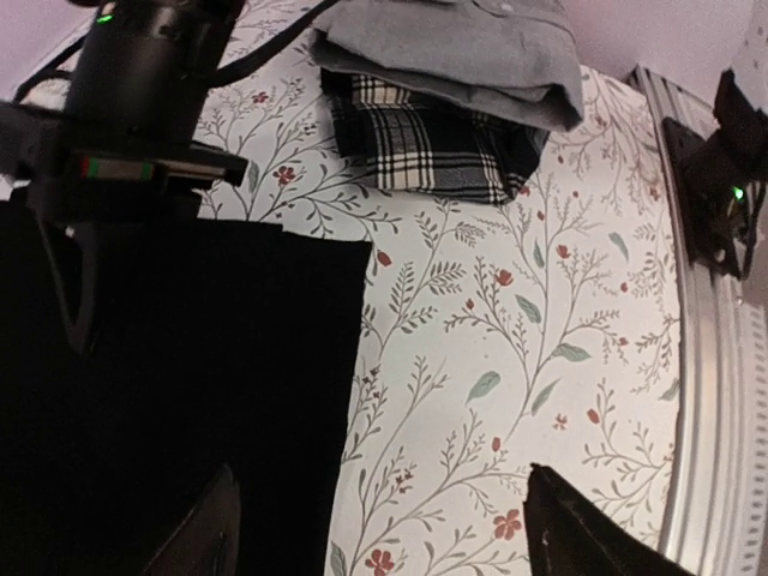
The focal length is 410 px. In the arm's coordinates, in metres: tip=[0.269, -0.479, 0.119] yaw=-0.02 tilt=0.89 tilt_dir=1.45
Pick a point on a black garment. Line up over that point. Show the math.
Black garment: pixel (222, 363)
Where the gripper would land: (354, 474)
Error right in the image ~ -0.073 m
Error up in the image ~ 0.055 m
Image right, in the arm's axes = (cos(yaw), sin(yaw)) = (cos(-0.02), sin(-0.02)) = (1.000, -0.020)
Image up, in the arm's axes = (-sin(yaw), cos(yaw)) = (0.020, 1.000)
Move = error right * image right + error up * image up = -0.073 * (1.000, -0.020) + 0.055 * (0.020, 1.000) = (-0.072, 0.056) m
Target = tip + move = (0.269, -0.479) + (-0.072, 0.056) = (0.197, -0.423) m
Distance to move = sqrt((-0.072)**2 + 0.056**2) = 0.091 m
Already lined up (within 0.02 m)? 0.091 >= 0.02, so no
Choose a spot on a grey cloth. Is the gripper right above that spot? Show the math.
Grey cloth: pixel (499, 59)
Where the gripper would land: (354, 474)
Error right in the image ~ 0.088 m
Error up in the image ~ 0.256 m
Image right, in the arm's axes = (cos(yaw), sin(yaw)) = (cos(-0.02), sin(-0.02)) = (1.000, -0.020)
Image up, in the arm's axes = (-sin(yaw), cos(yaw)) = (0.020, 1.000)
Move = error right * image right + error up * image up = 0.088 * (1.000, -0.020) + 0.256 * (0.020, 1.000) = (0.093, 0.254) m
Target = tip + move = (0.269, -0.479) + (0.093, 0.254) = (0.362, -0.225) m
Distance to move = sqrt(0.093**2 + 0.254**2) = 0.270 m
Lined up (within 0.02 m)? 0.270 >= 0.02, so no
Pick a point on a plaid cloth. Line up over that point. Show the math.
Plaid cloth: pixel (420, 143)
Where the gripper would land: (354, 474)
Error right in the image ~ 0.036 m
Error up in the image ~ 0.201 m
Image right, in the arm's axes = (cos(yaw), sin(yaw)) = (cos(-0.02), sin(-0.02)) = (1.000, -0.020)
Image up, in the arm's axes = (-sin(yaw), cos(yaw)) = (0.020, 1.000)
Move = error right * image right + error up * image up = 0.036 * (1.000, -0.020) + 0.201 * (0.020, 1.000) = (0.040, 0.200) m
Target = tip + move = (0.269, -0.479) + (0.040, 0.200) = (0.309, -0.279) m
Distance to move = sqrt(0.040**2 + 0.200**2) = 0.204 m
Already lined up (within 0.02 m)? 0.204 >= 0.02, so no
